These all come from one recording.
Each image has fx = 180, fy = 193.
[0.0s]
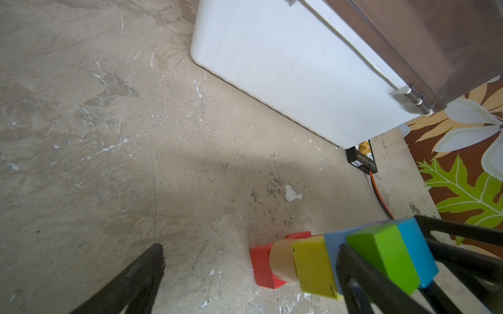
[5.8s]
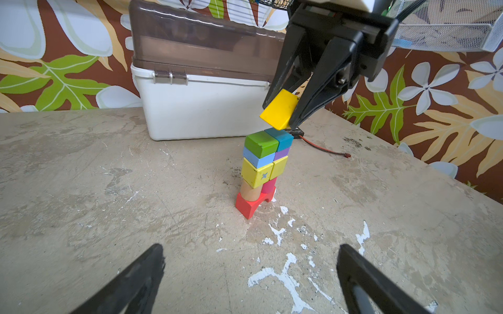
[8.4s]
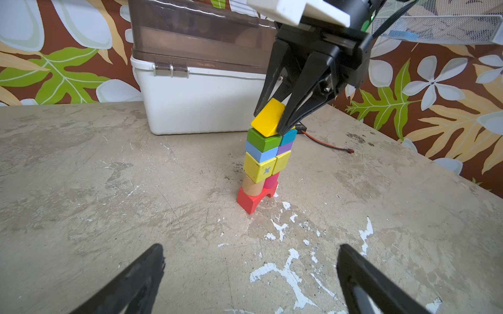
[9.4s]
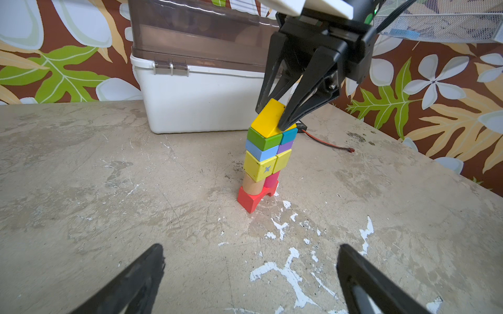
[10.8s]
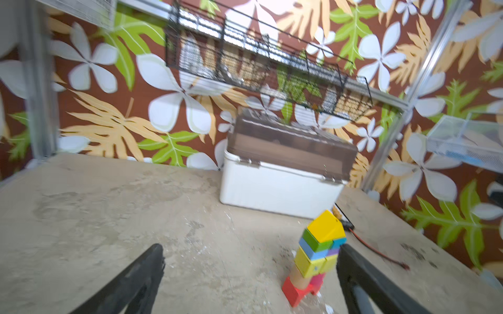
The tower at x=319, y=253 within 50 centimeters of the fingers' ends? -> Yes
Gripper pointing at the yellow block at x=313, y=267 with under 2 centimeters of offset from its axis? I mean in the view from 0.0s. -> No
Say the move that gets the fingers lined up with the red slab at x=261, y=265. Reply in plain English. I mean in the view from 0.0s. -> Move 1.1 centimeters right and 6.7 centimeters down.
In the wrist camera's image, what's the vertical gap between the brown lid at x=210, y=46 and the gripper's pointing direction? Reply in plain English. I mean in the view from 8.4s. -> Offset is 10.8 centimeters up.
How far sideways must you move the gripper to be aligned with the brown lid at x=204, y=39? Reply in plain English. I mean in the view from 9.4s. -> Around 7.3 centimeters left.
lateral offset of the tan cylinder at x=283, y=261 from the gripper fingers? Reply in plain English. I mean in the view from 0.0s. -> 2.6 centimeters right.
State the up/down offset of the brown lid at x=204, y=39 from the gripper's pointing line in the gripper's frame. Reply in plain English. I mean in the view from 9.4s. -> Jog 11.7 centimeters up.
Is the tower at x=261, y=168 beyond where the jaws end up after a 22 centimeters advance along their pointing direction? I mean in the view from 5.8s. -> No
